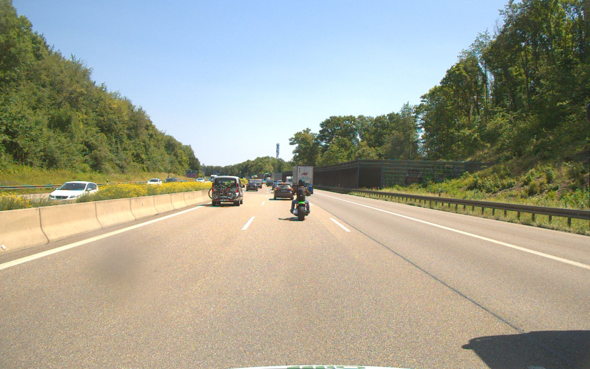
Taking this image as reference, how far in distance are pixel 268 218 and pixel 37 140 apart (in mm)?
57310

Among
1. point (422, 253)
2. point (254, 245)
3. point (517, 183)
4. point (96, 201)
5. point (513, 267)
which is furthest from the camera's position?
point (517, 183)

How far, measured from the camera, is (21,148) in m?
62.9

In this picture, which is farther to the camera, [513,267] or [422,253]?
[422,253]

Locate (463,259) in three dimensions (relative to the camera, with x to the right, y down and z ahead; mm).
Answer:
(3410, 1561, 10359)

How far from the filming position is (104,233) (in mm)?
14676

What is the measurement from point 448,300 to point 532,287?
6.28ft

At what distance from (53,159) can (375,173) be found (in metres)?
46.3

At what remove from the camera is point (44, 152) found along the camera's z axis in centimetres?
7003

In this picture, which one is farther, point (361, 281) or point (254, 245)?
point (254, 245)

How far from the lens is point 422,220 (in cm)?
2157

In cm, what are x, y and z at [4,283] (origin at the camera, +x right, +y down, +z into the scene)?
(-440, 145, 740)

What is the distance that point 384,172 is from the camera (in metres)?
69.8

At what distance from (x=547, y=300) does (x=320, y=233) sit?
9038 millimetres

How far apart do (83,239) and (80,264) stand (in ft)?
13.6

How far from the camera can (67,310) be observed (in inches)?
233

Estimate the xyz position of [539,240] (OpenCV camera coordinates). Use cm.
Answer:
(687, 162, 1424)

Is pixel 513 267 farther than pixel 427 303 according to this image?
Yes

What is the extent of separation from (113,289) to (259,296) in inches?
86.6

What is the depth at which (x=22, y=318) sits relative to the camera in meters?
5.64

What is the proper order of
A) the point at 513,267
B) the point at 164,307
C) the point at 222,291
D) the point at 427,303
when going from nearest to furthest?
the point at 164,307, the point at 427,303, the point at 222,291, the point at 513,267

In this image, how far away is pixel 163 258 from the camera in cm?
1009

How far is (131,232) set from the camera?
49.6 feet
